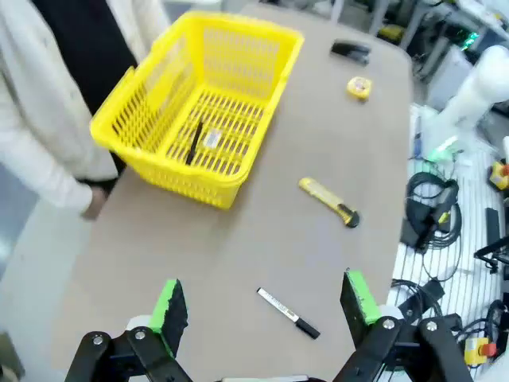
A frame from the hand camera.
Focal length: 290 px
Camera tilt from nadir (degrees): 25
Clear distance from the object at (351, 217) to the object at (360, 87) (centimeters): 27.1
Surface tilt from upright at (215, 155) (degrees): 88
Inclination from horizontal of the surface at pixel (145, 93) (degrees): 81
